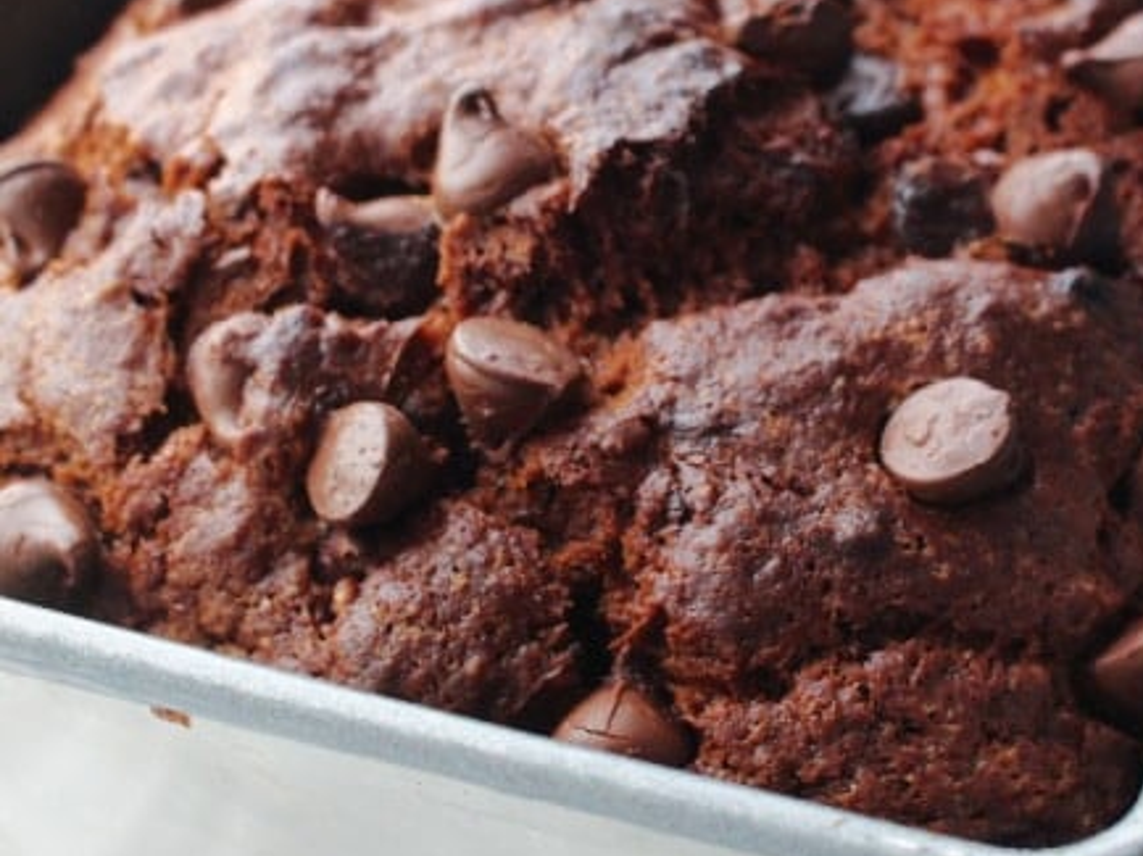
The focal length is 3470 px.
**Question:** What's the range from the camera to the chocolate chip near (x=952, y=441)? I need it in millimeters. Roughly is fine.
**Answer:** 257

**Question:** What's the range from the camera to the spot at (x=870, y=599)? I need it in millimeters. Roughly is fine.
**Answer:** 256

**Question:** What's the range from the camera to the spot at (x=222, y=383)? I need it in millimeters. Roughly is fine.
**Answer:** 267

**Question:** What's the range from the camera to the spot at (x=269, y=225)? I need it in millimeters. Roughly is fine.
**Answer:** 273

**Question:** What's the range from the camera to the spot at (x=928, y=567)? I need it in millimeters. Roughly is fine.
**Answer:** 257

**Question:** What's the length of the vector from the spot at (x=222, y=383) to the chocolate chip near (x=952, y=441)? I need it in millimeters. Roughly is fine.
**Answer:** 57

